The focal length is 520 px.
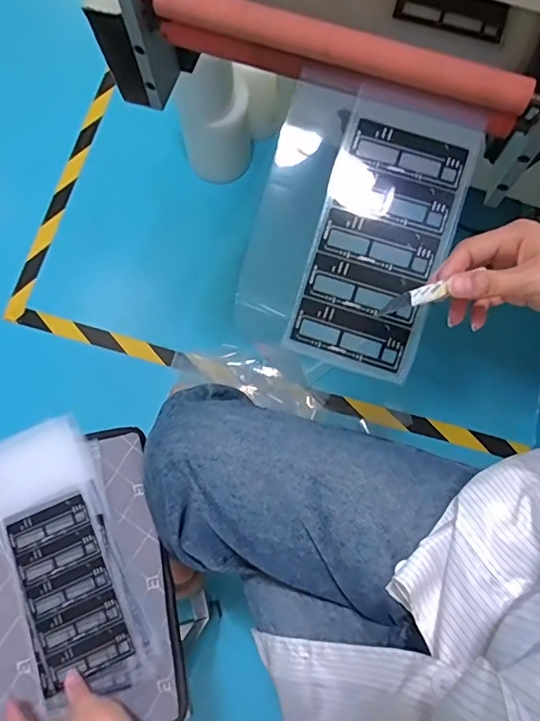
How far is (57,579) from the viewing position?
572 millimetres

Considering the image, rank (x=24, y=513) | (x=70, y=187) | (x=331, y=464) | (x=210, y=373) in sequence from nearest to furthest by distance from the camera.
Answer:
(x=331, y=464) → (x=24, y=513) → (x=210, y=373) → (x=70, y=187)

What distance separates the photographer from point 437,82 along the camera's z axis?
1.259ft

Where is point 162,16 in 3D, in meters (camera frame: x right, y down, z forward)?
(-0.084, -0.268, 0.407)

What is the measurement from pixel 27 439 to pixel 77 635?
8.69 inches

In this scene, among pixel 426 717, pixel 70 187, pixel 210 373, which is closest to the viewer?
pixel 426 717

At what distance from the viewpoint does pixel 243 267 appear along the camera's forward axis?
1.114 metres

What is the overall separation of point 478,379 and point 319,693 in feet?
2.543

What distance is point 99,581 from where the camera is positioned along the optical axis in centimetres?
57.0

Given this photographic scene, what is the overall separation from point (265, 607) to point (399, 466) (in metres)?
0.194

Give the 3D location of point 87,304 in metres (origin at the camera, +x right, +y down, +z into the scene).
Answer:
(-0.400, -0.122, 1.146)

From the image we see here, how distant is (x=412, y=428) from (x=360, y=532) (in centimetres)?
64.9

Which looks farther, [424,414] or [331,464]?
[424,414]

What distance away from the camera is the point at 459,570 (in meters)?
0.406

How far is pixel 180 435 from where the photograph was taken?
475 millimetres

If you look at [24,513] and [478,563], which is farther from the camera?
[24,513]

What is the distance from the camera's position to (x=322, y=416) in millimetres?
1001

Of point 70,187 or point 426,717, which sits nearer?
point 426,717

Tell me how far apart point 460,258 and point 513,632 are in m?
0.237

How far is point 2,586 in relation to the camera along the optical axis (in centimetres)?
58.6

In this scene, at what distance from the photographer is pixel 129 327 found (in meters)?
1.131

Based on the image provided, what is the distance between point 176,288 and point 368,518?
80.5 cm

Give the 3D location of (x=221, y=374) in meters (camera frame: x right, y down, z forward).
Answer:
(-0.099, 0.030, 1.068)
